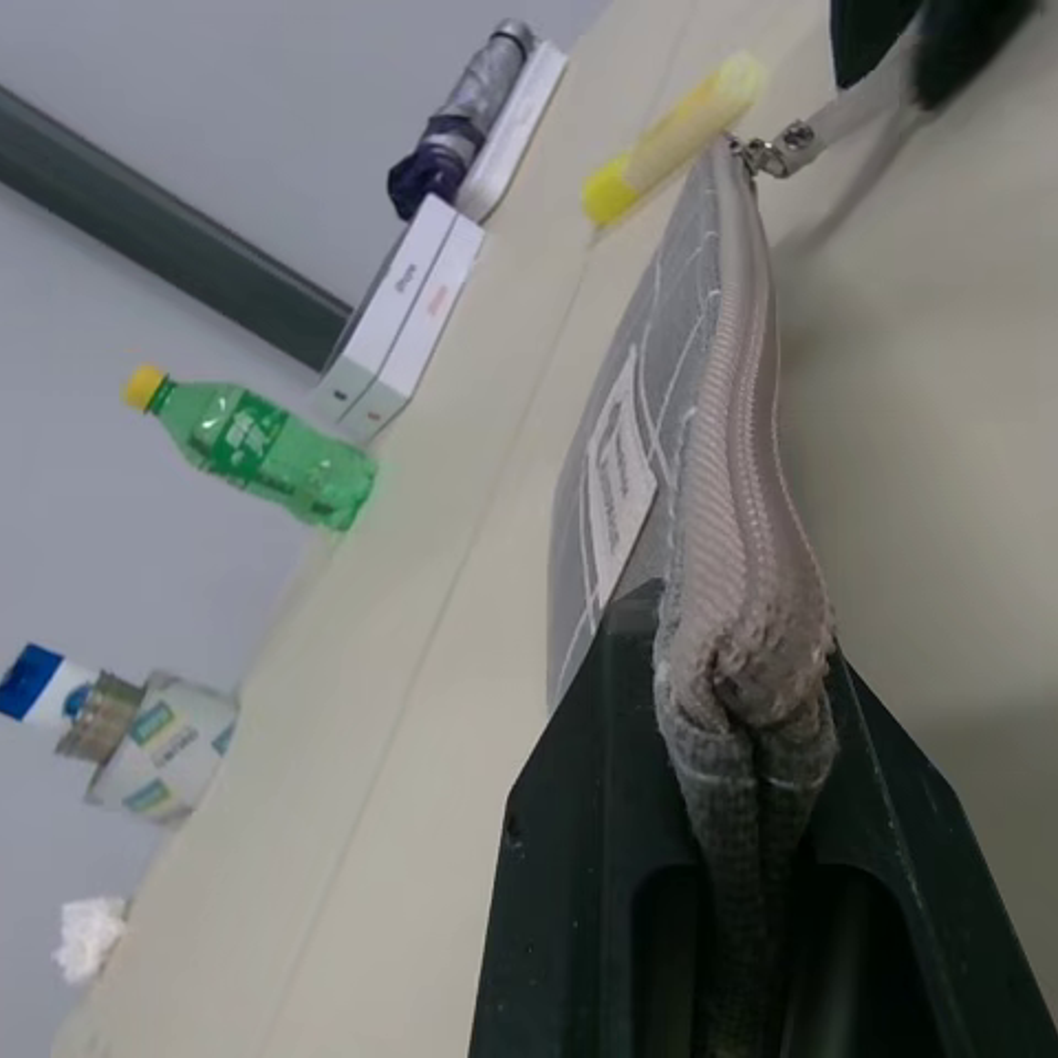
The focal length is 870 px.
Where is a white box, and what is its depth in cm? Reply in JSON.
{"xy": [369, 336], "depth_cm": 58.4}
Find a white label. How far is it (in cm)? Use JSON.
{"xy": [620, 474], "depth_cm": 14.6}
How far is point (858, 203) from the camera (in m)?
0.21
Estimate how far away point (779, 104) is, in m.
0.30
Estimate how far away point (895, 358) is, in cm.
17.1
